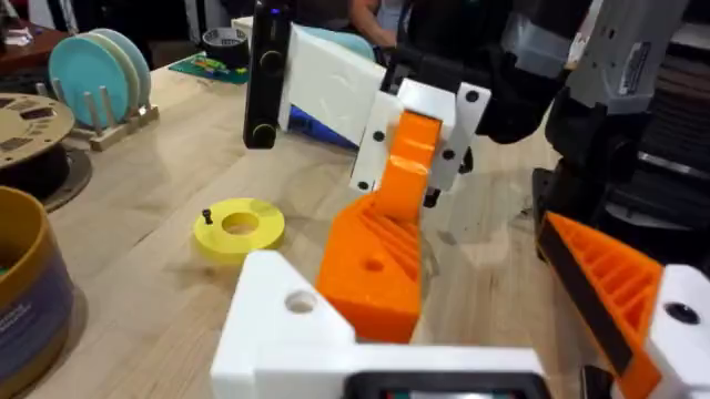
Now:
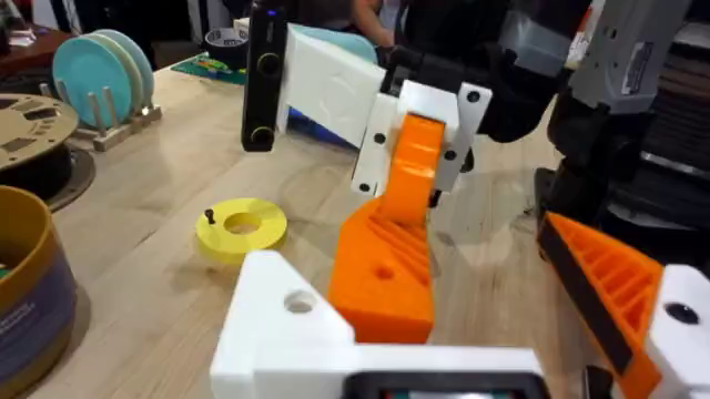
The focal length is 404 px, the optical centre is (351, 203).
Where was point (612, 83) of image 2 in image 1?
[610, 83]
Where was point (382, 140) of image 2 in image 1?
[381, 138]
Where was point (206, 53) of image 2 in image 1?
[204, 53]
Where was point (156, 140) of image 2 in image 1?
[154, 139]
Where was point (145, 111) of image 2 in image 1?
[142, 111]
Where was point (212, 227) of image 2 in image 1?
[209, 227]
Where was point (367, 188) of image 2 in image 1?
[366, 186]
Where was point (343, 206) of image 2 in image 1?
[341, 204]
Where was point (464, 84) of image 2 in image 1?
[463, 84]
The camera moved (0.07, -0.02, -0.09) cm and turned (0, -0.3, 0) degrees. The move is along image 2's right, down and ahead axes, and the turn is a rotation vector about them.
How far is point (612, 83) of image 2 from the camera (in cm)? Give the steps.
In image 1: (610, 83)
Lens distortion: small
Without the rotation = (610, 83) rotated by (0, 0.3, 0) degrees = (613, 83)
Shift in x = 613 - 612 = 1 px, too small to triangulate
Depth: about 37.0 cm
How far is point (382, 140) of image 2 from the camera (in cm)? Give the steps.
In image 1: (381, 138)
Lens distortion: small
Without the rotation = (381, 138) rotated by (0, 0.3, 0) degrees = (383, 138)
Shift in y = 138 - 140 = -2 px, too small to triangulate
Depth: about 27.3 cm
